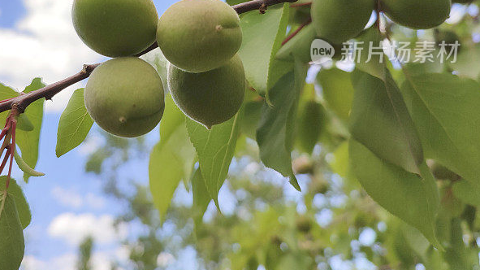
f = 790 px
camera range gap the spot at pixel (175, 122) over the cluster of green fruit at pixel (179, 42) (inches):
5.0
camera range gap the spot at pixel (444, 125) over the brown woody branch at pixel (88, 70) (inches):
2.5
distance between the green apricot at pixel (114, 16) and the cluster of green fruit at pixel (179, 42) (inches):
1.1
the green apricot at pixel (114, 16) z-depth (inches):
11.6
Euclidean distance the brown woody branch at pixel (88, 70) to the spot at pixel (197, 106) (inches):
1.9
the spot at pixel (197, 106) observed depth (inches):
11.8
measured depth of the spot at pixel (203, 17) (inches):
11.3
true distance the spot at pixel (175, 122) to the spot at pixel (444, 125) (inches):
5.2
